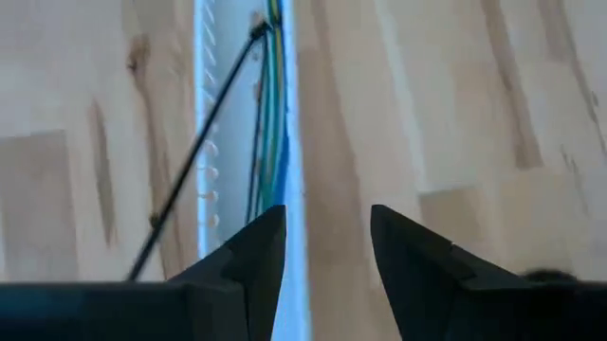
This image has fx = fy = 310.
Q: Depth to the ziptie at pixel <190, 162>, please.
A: ~198 millimeters
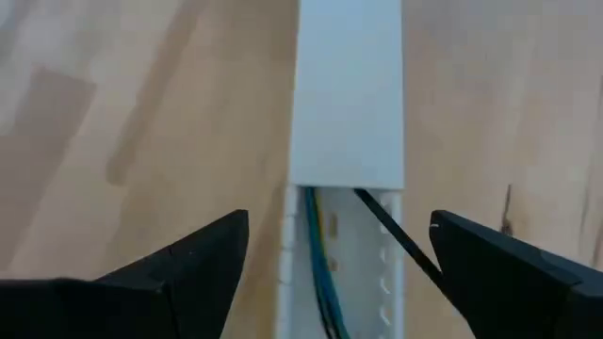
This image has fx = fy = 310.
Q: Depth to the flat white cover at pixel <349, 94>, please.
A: ~140 millimeters
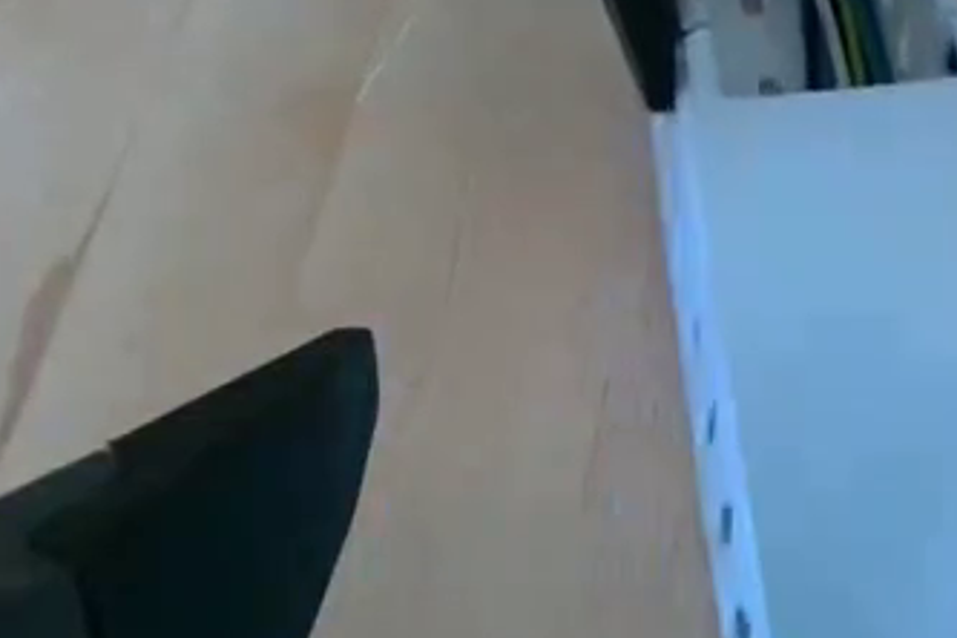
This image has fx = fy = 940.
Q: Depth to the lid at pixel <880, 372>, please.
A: ~117 millimeters
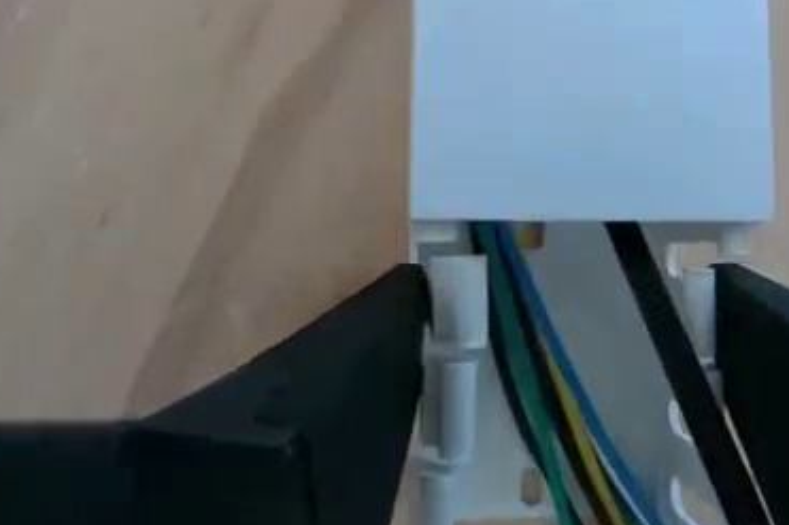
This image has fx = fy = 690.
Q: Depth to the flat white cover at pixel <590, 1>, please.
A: ~96 millimeters
